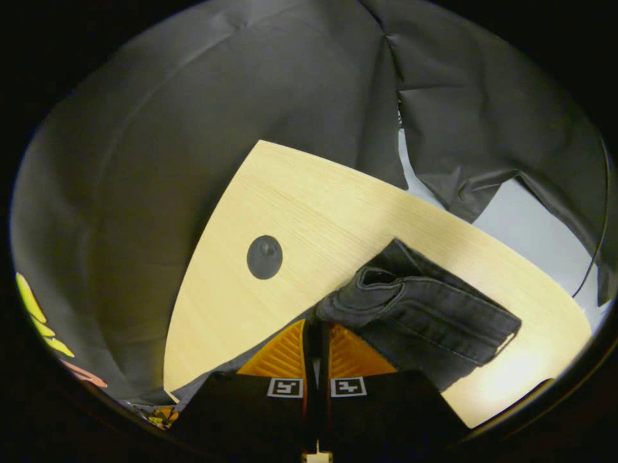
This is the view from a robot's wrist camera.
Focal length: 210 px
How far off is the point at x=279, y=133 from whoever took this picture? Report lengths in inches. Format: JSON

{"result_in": 11.2}

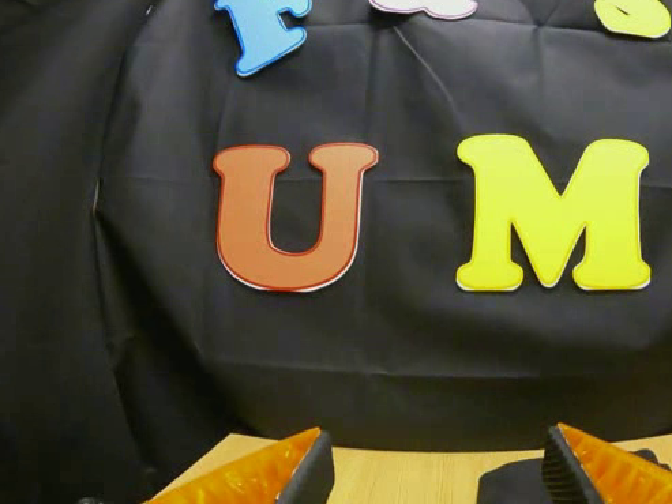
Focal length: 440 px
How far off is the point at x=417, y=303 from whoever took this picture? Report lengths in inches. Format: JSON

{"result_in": 28.0}

